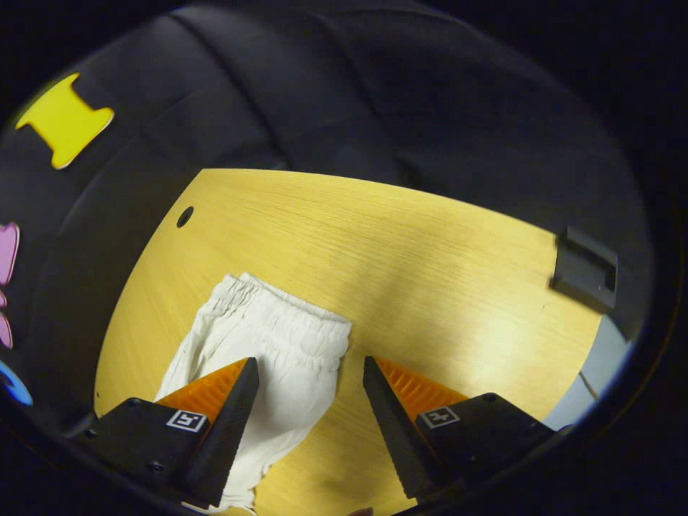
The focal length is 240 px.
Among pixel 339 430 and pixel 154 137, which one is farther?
pixel 154 137

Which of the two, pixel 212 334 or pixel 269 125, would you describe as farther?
pixel 269 125

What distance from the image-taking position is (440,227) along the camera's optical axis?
0.626 ft

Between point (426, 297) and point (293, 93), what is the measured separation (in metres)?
0.54

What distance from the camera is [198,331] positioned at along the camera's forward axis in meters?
0.18

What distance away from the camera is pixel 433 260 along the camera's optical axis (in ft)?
0.58

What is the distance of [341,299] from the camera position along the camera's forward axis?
0.18 metres

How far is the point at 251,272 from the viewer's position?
0.23 meters

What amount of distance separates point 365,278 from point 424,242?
0.06 metres

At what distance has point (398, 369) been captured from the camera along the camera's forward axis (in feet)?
0.38

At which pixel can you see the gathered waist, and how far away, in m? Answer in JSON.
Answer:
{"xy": [278, 323], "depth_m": 0.172}

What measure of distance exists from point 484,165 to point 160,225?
0.76 m

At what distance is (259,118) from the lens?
0.48m

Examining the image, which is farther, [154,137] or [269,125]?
[269,125]

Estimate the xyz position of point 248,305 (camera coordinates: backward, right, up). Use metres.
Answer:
(-0.190, -0.085, -0.049)

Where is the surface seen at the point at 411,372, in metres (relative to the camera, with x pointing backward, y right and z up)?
(-0.113, 0.041, -0.072)

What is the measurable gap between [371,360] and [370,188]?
0.19 metres

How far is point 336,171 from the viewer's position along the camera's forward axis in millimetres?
606
